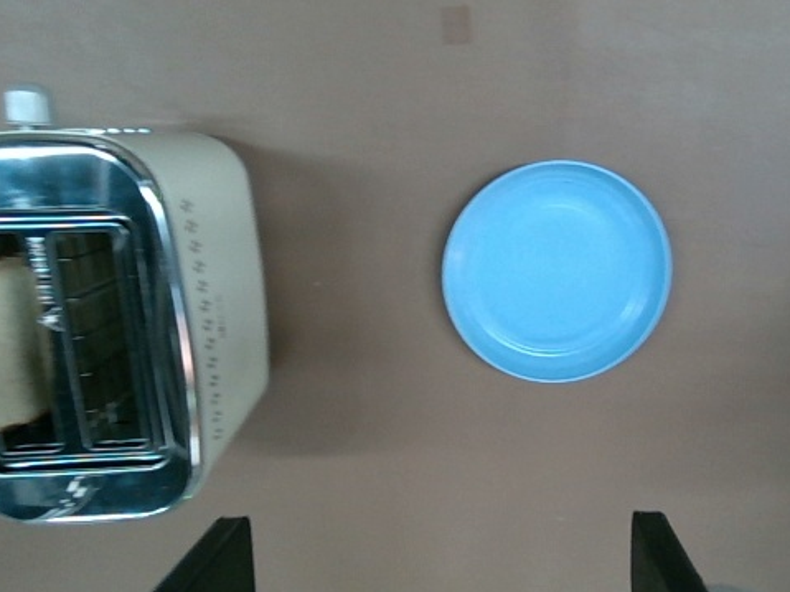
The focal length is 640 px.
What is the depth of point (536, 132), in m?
0.550
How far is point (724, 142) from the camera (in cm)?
56.3
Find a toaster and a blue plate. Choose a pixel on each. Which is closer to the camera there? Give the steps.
Toaster: pixel (131, 228), depth ≈ 37.0 cm
Blue plate: pixel (556, 269), depth ≈ 57.4 cm
Comparison: 37.0 < 57.4
Answer: toaster
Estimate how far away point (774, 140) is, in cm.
56.5
